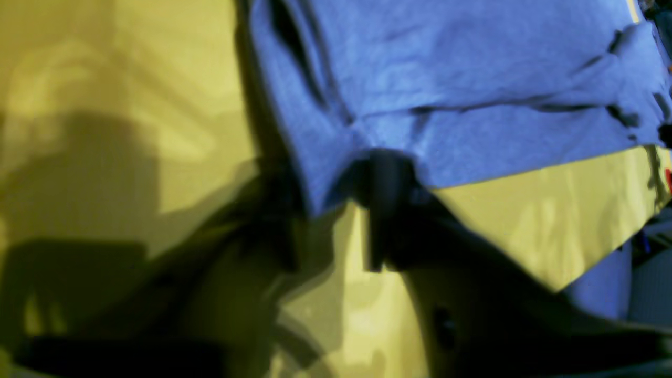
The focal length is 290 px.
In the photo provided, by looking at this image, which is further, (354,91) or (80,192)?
(354,91)

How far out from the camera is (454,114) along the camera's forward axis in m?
0.165

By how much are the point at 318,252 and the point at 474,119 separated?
127 millimetres

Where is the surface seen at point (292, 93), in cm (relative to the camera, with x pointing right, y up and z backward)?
(-1.9, 3.9, -11.2)

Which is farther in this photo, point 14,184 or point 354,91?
point 354,91

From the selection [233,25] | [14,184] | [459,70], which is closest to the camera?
[14,184]

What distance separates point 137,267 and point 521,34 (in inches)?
10.99

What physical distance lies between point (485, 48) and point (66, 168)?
21.6 centimetres

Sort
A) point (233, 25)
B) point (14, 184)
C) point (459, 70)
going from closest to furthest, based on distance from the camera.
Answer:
point (14, 184) → point (233, 25) → point (459, 70)

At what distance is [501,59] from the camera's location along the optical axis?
0.187 metres

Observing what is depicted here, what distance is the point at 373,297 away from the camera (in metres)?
0.137

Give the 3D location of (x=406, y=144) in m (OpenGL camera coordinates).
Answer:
(0.032, 0.023, -0.141)

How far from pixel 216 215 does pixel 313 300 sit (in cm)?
5.3

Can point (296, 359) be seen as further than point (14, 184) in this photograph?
Yes

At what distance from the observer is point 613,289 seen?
918 millimetres

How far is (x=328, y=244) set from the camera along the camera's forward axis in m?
0.126

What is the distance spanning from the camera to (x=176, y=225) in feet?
0.322

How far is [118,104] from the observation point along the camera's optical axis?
92 millimetres

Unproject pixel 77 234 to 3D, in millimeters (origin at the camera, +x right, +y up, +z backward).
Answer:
(-80, -13, -86)

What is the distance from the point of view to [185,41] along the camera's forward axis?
0.335ft

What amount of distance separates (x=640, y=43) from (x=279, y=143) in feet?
1.642

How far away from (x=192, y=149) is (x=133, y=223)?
3.1cm

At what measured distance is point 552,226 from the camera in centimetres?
24.1
